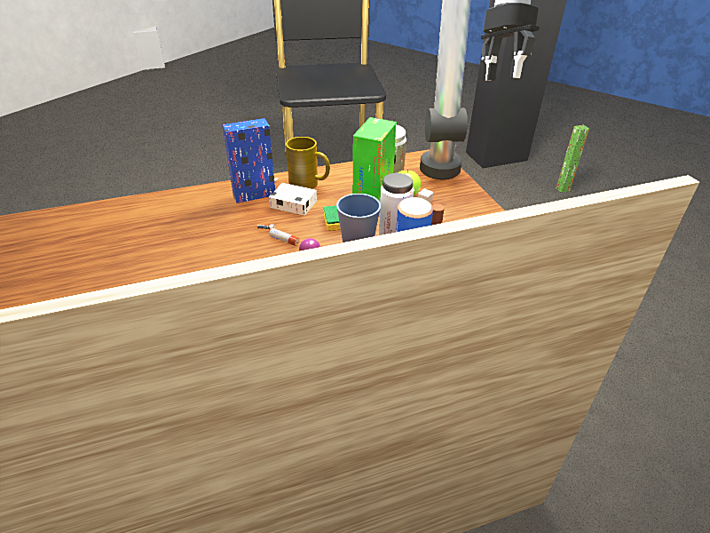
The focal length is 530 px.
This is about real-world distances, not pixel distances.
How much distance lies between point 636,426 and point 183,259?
4.290 feet

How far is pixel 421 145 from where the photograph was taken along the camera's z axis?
111.33 inches

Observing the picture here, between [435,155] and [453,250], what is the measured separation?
26.90 inches

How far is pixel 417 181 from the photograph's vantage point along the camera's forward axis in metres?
1.20

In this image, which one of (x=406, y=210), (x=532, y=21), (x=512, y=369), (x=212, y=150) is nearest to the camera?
(x=532, y=21)

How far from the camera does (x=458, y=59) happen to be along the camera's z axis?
1.16 m

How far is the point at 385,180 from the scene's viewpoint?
1025mm

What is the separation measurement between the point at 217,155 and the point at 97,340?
2.28 metres

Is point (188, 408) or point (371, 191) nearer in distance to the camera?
point (188, 408)

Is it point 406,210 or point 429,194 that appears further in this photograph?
point 429,194

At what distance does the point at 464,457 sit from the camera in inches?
40.11

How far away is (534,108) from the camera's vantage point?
8.254 ft

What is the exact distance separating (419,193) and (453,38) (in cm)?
33.8

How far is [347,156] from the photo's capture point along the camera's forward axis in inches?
106.94

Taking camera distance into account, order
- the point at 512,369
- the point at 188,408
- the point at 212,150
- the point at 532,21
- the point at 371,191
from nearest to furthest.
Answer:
1. the point at 188,408
2. the point at 532,21
3. the point at 512,369
4. the point at 371,191
5. the point at 212,150

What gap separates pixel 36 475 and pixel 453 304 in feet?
1.89

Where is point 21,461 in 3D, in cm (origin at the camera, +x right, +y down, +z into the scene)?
(-40.0, 23.4, 63.3)

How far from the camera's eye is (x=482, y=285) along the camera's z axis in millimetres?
717

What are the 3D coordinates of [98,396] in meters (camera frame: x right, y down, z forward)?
(-0.297, 0.151, 0.610)

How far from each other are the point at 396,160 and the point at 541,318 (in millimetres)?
598

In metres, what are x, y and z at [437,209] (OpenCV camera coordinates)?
(0.169, -0.117, 1.076)

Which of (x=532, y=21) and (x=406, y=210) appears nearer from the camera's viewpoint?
(x=532, y=21)

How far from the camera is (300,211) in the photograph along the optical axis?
1.17m
